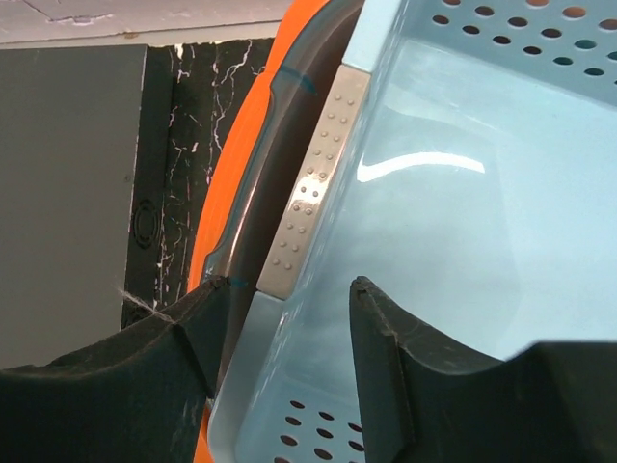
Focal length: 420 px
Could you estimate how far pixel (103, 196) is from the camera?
About 11.7 in.
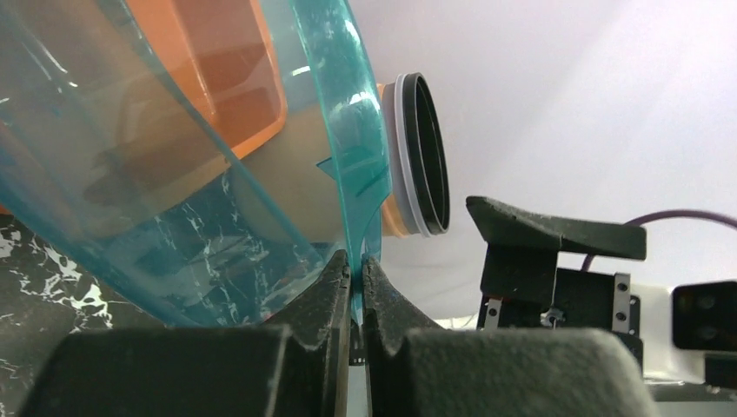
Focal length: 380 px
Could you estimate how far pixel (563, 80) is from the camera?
About 26.0 in.
